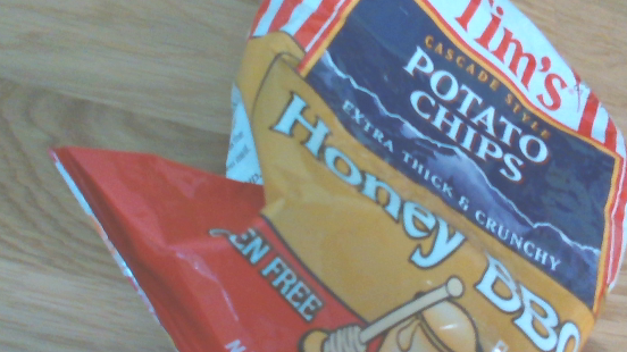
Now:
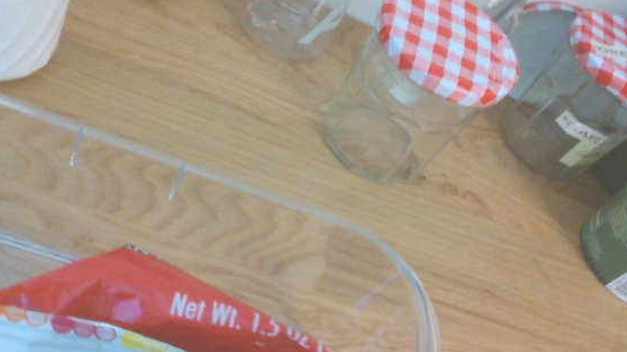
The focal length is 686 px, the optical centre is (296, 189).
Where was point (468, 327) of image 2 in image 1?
out of view
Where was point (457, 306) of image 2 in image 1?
out of view
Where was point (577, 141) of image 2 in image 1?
out of view
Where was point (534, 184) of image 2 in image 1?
out of view
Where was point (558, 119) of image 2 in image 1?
out of view
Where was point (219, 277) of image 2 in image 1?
out of view
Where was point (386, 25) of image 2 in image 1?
out of view
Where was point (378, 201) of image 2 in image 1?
out of view
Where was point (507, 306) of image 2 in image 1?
out of view
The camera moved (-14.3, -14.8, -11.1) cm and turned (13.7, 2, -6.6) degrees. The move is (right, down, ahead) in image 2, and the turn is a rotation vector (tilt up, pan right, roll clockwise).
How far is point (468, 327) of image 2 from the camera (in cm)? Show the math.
Same point in image 1: out of view, so can't triangulate
Estimated depth ≈ 38.1 cm
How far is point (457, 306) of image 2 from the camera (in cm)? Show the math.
Same point in image 1: out of view, so can't triangulate
Estimated depth ≈ 38.7 cm
